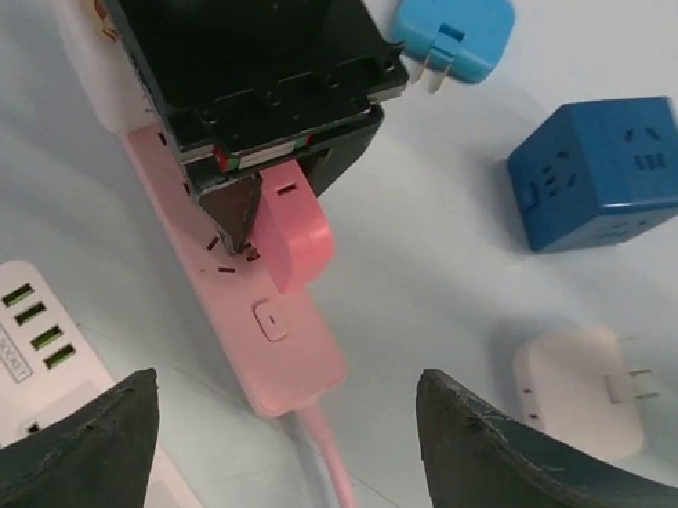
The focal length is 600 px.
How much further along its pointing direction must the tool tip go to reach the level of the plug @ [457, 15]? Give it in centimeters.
26.5
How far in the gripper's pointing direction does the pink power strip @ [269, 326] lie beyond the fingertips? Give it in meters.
0.081
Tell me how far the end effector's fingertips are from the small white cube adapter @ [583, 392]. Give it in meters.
0.206
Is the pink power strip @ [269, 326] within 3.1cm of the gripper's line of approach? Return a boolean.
False
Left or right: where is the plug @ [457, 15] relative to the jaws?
right
